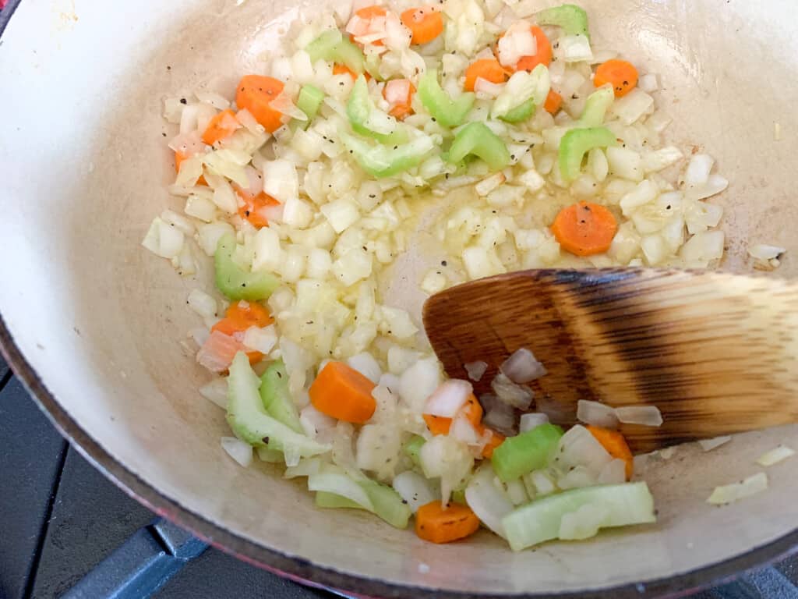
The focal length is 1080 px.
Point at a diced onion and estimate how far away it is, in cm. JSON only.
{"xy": [739, 490], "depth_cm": 28.6}
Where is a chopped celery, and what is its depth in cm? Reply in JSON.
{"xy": [573, 501], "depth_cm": 29.0}
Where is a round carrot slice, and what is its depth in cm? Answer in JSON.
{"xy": [585, 228], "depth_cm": 37.8}
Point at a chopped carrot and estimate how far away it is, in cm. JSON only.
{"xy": [343, 394], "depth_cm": 33.1}
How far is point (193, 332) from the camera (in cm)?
34.7
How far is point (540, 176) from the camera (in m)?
0.390
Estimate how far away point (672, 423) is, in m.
0.314
